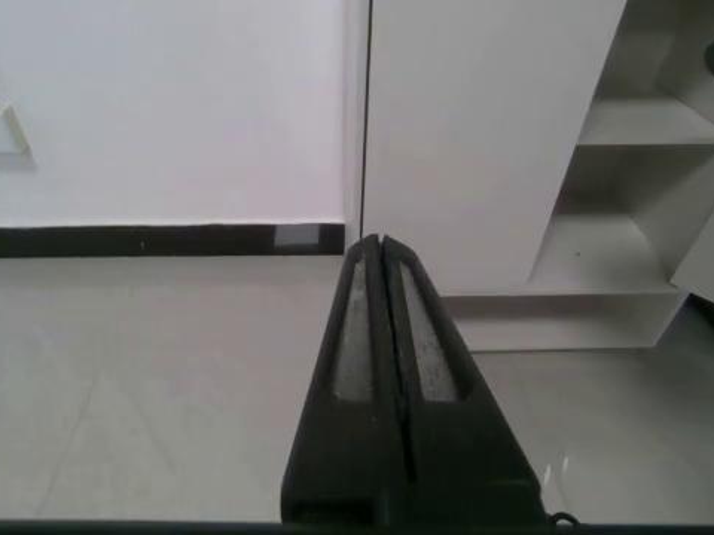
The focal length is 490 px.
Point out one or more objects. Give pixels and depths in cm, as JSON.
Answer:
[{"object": "cabinet", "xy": [491, 134], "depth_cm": 50.1}]

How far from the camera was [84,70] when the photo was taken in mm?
655

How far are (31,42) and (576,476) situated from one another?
2.945 ft

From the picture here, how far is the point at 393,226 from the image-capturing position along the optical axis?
56.2 cm

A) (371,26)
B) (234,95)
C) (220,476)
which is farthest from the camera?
(234,95)

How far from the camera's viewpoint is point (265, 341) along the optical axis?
0.724 meters

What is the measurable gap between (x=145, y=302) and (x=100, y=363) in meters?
0.120

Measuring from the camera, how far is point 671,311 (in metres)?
0.677

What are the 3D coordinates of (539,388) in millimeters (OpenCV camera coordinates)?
(257, 172, 697)

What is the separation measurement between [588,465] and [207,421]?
48.9 centimetres

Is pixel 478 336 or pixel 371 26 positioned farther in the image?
pixel 478 336

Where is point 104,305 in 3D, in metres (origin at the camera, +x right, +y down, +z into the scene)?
(-0.402, 0.060, 0.755)

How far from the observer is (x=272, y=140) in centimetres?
73.8

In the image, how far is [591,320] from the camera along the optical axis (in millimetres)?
762

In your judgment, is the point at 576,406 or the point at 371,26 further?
the point at 576,406

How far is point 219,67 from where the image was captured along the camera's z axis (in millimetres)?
668

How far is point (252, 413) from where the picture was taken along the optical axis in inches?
25.20

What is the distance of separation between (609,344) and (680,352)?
0.115 metres
